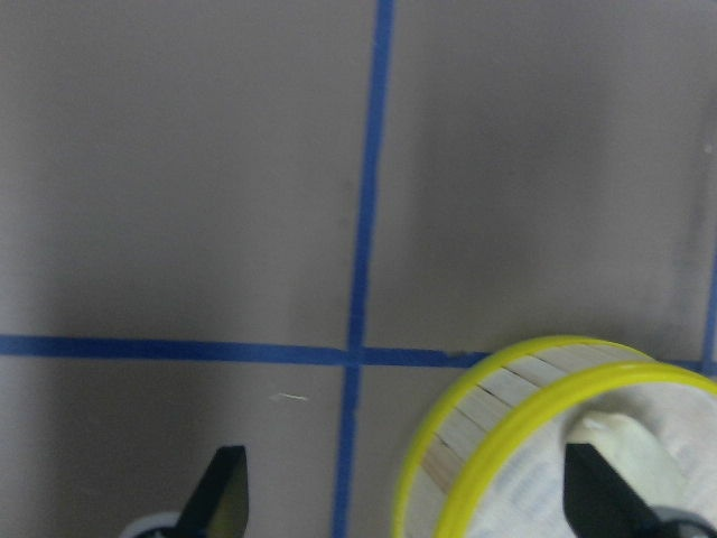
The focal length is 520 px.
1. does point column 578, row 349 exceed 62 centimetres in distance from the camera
no
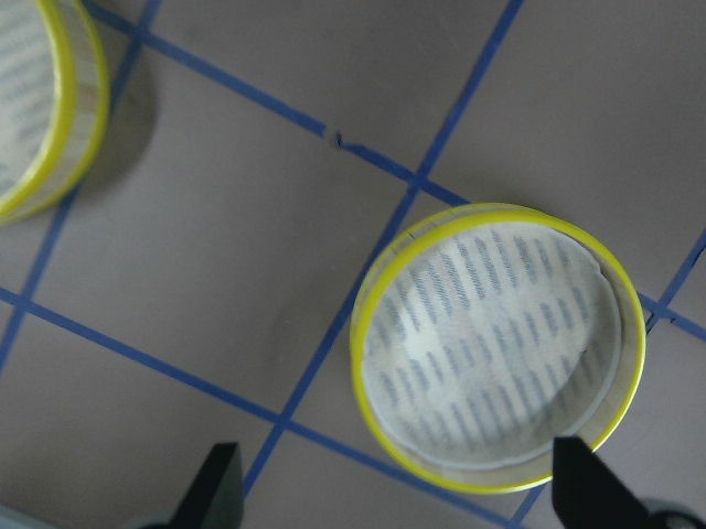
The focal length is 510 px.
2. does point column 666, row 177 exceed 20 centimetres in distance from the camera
yes
